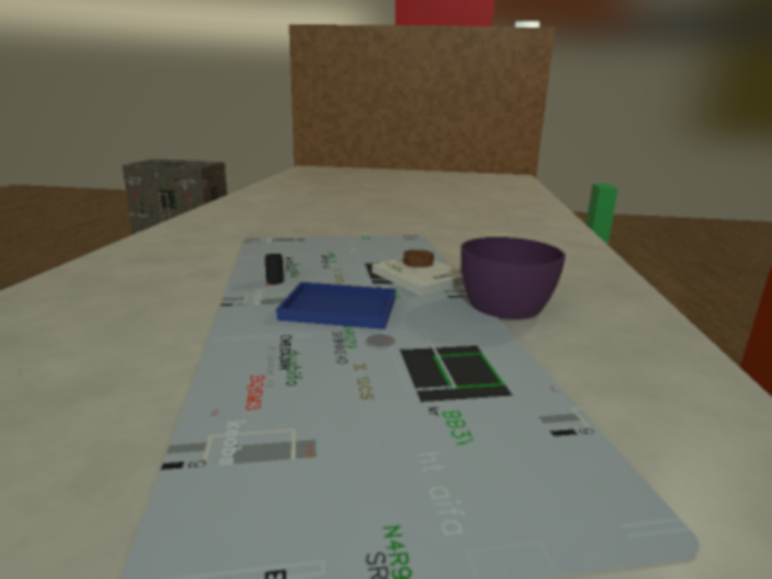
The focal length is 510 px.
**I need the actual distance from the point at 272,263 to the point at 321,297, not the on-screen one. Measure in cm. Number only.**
7.8

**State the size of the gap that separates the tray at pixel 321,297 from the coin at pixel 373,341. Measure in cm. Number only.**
1.4

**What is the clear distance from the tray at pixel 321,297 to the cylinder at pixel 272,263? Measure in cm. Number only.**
3.6

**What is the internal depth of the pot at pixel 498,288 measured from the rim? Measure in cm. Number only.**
5.3

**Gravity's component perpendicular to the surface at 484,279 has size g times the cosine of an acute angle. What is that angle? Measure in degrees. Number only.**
81

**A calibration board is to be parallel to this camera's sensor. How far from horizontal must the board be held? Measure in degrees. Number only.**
69

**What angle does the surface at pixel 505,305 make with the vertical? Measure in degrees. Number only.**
20

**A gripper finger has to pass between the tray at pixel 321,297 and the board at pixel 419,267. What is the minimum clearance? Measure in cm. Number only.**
3.0

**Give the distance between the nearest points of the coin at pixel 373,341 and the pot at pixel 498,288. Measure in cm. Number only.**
10.5

